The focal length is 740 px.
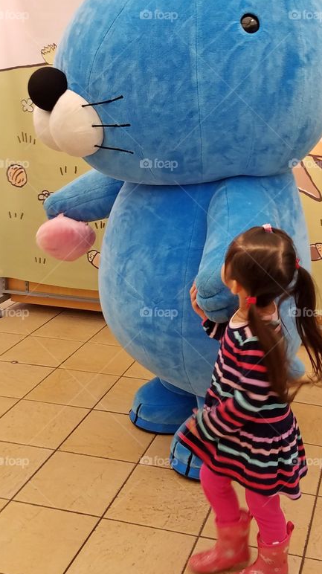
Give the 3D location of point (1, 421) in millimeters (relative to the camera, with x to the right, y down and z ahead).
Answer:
(-626, 530, 2963)

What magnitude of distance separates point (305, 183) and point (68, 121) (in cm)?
165

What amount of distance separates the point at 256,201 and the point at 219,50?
0.42 metres

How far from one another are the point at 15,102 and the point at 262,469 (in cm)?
254

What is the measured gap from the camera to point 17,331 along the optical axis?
3912 millimetres

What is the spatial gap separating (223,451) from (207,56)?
1.05 m

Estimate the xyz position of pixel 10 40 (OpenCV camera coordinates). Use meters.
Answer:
(-0.74, -1.23, 3.69)

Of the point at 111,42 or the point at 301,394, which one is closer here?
the point at 111,42

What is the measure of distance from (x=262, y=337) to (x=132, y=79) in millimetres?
773

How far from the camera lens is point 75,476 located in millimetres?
2614

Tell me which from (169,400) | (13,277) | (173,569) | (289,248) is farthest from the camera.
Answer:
(13,277)

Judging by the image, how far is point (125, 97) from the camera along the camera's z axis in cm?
200

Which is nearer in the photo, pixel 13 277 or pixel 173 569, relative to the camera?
pixel 173 569

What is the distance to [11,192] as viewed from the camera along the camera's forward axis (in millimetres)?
3967

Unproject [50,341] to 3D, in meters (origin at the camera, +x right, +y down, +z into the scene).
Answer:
(-0.56, 0.28, 3.78)

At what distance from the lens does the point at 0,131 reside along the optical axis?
153 inches

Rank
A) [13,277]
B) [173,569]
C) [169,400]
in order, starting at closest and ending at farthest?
[173,569], [169,400], [13,277]

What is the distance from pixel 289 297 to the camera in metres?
1.99

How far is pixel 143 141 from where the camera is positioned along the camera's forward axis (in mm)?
2056

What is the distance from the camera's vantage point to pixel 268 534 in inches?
81.2

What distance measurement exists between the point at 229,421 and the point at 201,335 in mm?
386

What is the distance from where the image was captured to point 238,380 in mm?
1885
